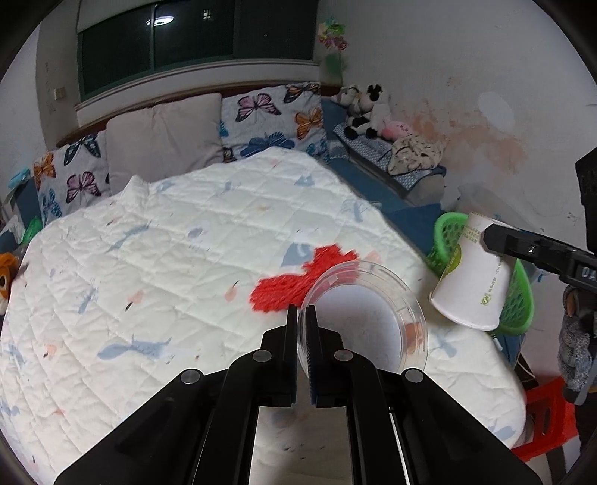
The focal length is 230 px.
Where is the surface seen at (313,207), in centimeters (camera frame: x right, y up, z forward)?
(2.5, 7.6, 36.9)

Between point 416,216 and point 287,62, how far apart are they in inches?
64.08

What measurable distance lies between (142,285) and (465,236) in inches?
13.60

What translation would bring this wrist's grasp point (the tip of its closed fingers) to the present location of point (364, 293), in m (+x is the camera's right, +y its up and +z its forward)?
(0.045, 0.008, 0.019)

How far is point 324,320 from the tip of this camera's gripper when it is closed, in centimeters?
1.9

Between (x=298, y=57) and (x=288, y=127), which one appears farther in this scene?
(x=298, y=57)

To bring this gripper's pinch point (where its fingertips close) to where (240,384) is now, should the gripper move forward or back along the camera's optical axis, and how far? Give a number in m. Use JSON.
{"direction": "back", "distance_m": 0.068}

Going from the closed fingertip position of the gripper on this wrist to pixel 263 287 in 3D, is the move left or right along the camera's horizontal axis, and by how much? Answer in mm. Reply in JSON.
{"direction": "left", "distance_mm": 37}

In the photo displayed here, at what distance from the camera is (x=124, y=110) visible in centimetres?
108.8

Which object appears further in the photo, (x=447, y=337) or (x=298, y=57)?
(x=298, y=57)

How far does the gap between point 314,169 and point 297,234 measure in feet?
0.71

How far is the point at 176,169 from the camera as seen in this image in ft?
2.84

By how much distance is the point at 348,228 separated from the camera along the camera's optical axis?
0.33 metres

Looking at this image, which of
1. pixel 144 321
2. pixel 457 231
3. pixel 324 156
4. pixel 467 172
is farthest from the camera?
pixel 324 156

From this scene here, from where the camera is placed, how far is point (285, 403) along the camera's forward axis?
0.07 meters

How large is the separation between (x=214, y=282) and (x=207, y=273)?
0.061ft

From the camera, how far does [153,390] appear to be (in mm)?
158

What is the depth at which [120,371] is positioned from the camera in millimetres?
163

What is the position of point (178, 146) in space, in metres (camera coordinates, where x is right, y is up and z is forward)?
(-0.528, 0.475, 0.836)

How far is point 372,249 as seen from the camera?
0.30m

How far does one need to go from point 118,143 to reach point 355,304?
1.16 m

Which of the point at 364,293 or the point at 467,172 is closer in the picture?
the point at 364,293

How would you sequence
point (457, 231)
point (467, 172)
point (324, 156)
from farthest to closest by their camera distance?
1. point (324, 156)
2. point (467, 172)
3. point (457, 231)

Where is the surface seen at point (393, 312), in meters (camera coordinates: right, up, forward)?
(0.066, -0.040, 0.145)

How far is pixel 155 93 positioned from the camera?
3.771 feet

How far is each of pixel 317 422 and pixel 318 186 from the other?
0.38 metres

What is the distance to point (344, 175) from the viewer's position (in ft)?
3.76
